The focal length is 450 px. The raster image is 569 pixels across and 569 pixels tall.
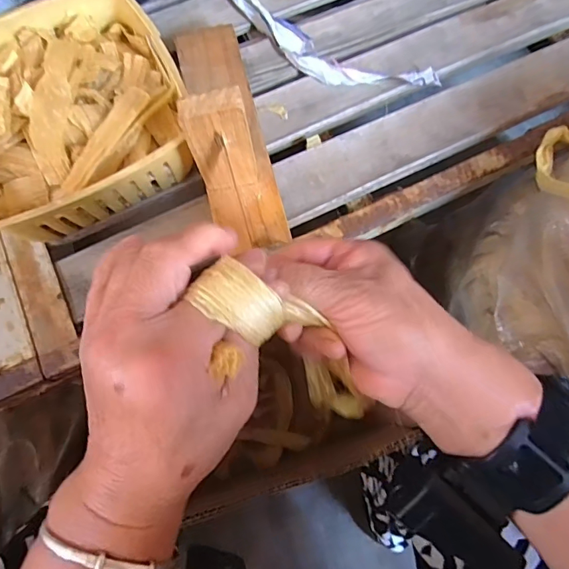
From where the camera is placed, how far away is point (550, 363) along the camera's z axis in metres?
0.395

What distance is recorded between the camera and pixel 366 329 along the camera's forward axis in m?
0.228

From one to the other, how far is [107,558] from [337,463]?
452mm

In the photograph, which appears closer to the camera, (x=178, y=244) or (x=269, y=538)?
(x=178, y=244)

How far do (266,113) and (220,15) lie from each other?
138 mm

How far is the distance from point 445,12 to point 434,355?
0.404 m

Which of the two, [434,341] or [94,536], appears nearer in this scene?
[94,536]

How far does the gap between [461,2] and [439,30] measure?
0.173 ft

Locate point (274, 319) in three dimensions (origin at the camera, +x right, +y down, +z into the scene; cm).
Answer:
(-0.5, 1.5, 20.6)

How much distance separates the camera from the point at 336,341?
0.779 ft

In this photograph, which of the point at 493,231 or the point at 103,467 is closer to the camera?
the point at 103,467

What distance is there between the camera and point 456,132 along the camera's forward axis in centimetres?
42.2

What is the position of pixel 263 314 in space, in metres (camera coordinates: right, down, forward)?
(-0.009, 0.013, 0.201)

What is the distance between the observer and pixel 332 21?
449mm

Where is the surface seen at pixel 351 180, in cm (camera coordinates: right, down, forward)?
(6.0, -9.4, 40.1)

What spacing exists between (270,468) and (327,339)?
0.443 m

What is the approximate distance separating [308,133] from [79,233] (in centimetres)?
22.6

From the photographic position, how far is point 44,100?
321mm

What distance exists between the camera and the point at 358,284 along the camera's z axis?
0.229 m

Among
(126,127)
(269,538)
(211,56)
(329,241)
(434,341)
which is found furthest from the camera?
(269,538)

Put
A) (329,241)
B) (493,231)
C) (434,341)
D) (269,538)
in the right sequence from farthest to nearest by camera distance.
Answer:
(269,538) → (493,231) → (329,241) → (434,341)

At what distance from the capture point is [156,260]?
18.7 centimetres

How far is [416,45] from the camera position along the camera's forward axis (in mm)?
442
